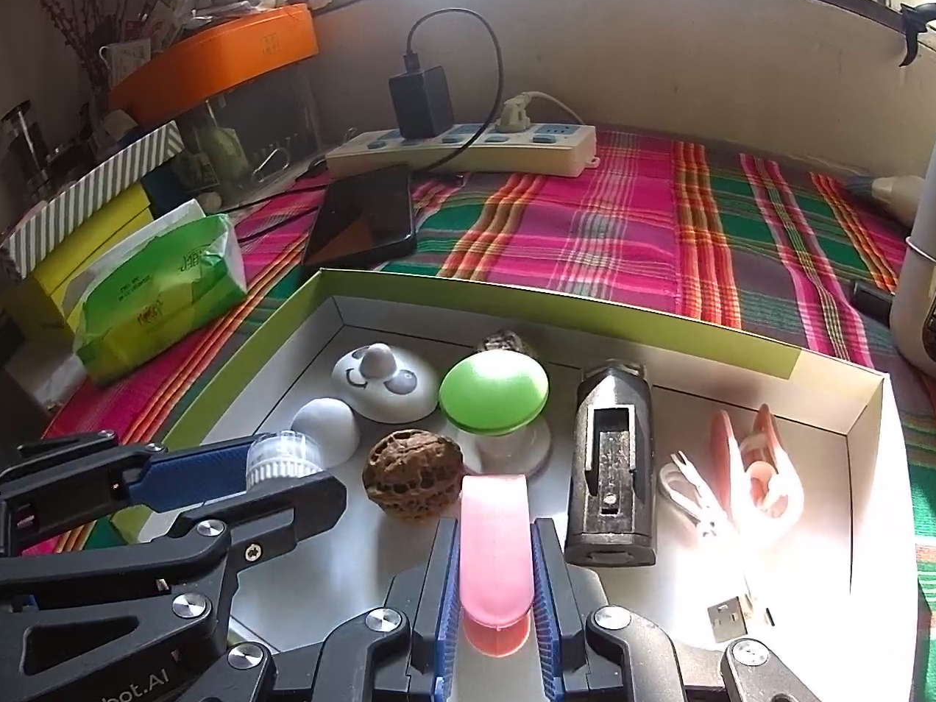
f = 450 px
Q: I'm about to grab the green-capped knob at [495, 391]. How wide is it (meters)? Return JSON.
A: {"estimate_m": 0.033}
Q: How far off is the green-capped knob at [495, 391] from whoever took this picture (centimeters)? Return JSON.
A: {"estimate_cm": 13.6}
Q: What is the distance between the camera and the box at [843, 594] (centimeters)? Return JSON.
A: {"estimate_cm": 10.5}
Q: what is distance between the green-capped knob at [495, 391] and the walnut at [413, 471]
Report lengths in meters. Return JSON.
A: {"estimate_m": 0.034}
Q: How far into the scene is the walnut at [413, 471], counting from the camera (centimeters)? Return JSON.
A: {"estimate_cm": 12.9}
